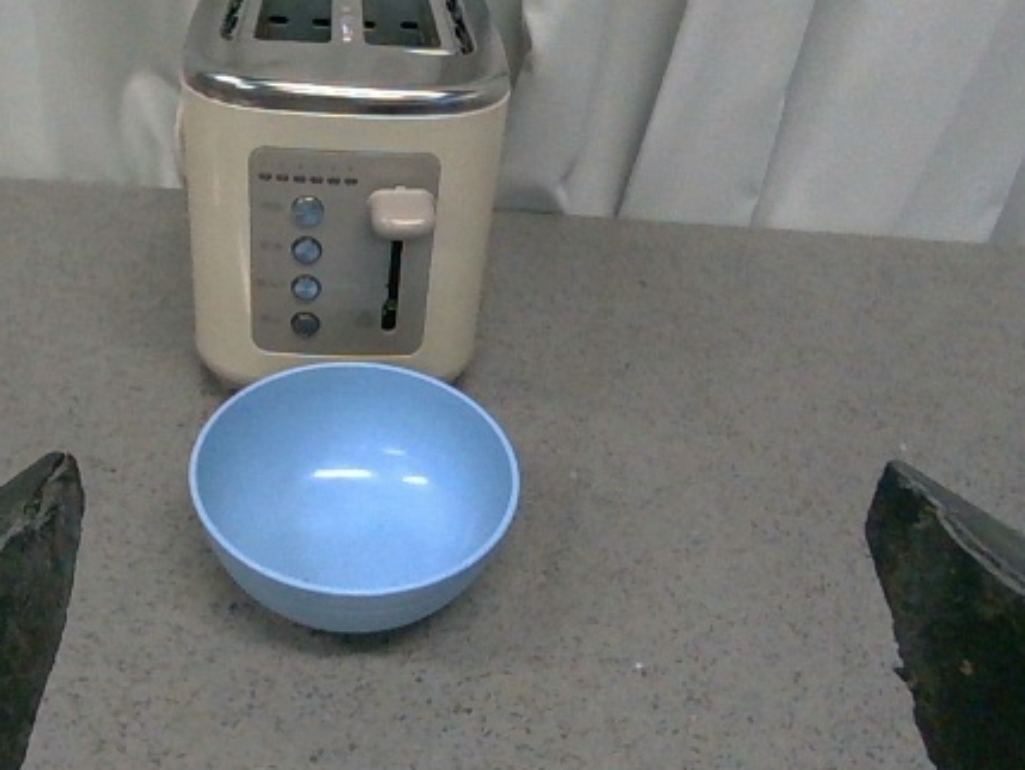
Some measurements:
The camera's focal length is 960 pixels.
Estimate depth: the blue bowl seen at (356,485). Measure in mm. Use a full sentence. The blue bowl seen at (356,485) appears at a camera distance of 453 mm.
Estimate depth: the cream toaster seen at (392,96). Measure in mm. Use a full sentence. The cream toaster seen at (392,96) appears at a camera distance of 408 mm.
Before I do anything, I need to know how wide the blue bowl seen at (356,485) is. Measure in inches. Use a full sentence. The breadth of the blue bowl seen at (356,485) is about 5.1 in.
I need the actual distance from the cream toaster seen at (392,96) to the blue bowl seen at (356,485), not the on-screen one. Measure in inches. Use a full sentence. The cream toaster seen at (392,96) and the blue bowl seen at (356,485) are 7.1 in apart.
